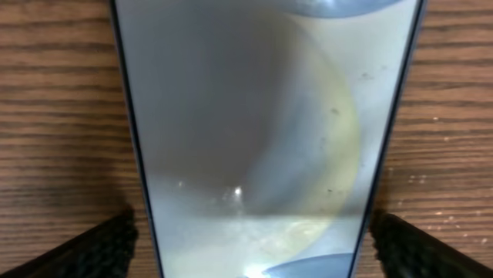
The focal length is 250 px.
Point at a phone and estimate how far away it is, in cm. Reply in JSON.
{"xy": [264, 79], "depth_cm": 6.9}
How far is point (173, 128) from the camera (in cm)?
7.5
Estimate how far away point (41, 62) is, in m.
0.07
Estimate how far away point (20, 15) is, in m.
0.07
